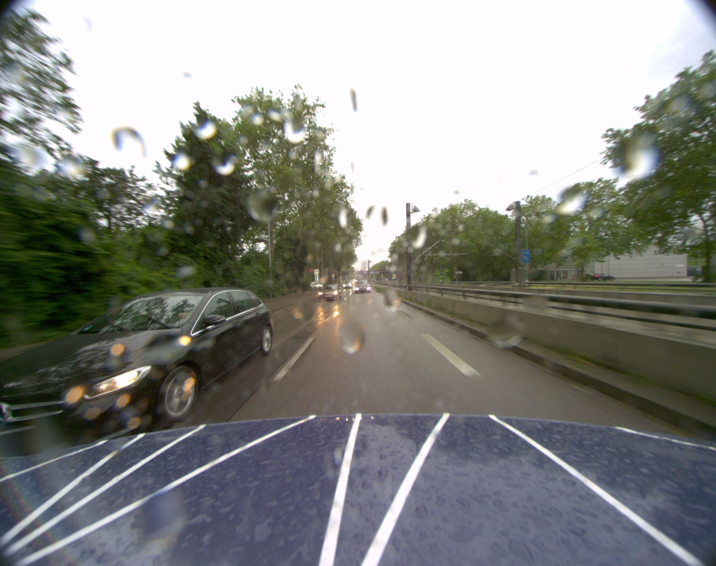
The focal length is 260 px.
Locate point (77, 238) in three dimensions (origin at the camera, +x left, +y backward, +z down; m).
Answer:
(8.26, -7.69, -1.31)

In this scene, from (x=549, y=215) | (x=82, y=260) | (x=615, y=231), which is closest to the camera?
(x=82, y=260)

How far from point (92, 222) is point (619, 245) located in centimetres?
5642

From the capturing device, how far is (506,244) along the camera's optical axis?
68071 millimetres

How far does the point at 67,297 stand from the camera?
796cm

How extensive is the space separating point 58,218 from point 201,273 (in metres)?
7.05

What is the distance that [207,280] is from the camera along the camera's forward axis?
15.3 m

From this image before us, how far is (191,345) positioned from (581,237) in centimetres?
4839

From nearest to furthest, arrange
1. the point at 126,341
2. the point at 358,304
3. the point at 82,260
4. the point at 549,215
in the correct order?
the point at 126,341, the point at 82,260, the point at 358,304, the point at 549,215

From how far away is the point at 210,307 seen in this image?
4.06 meters

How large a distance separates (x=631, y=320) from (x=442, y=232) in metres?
58.9

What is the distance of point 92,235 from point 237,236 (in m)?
9.43

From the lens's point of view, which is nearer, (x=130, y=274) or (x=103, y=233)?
(x=103, y=233)

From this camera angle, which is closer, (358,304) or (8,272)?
(8,272)

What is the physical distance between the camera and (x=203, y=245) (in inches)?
573

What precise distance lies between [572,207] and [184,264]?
54.4 metres

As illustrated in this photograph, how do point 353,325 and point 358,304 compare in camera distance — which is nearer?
point 353,325

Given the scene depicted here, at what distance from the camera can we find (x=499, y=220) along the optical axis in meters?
61.1

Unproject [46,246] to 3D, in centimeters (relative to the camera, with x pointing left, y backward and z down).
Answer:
(843, -708, -100)

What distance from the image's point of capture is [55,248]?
721cm

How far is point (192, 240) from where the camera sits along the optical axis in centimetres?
1452

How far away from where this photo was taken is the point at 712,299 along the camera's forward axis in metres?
8.26

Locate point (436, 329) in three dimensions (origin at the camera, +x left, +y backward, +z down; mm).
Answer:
(-2503, -8299, 1487)
